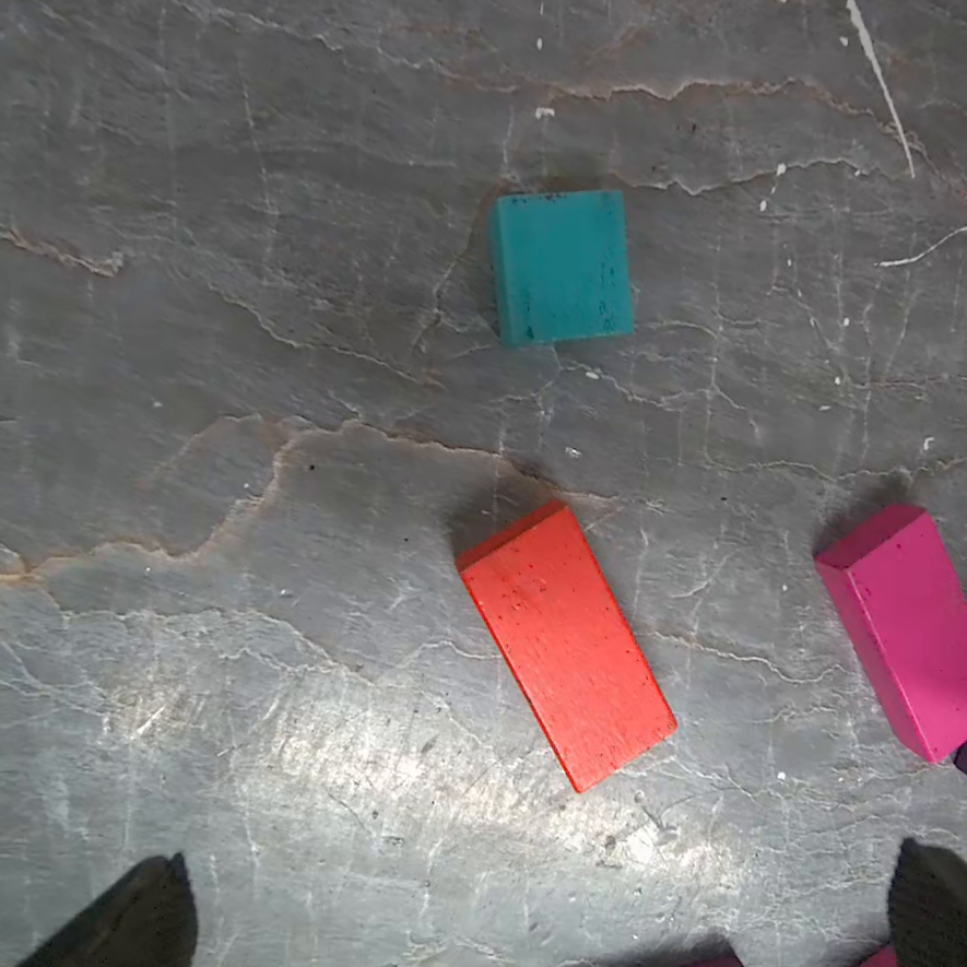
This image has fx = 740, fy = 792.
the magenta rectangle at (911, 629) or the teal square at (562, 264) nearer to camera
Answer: the teal square
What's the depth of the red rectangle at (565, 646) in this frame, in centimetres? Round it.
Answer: 17 cm
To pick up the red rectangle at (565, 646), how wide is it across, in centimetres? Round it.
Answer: 3 cm
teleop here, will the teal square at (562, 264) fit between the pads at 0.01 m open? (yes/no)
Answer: no
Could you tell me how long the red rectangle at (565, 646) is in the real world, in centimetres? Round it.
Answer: 6 cm
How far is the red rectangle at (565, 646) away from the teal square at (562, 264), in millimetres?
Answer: 82 mm
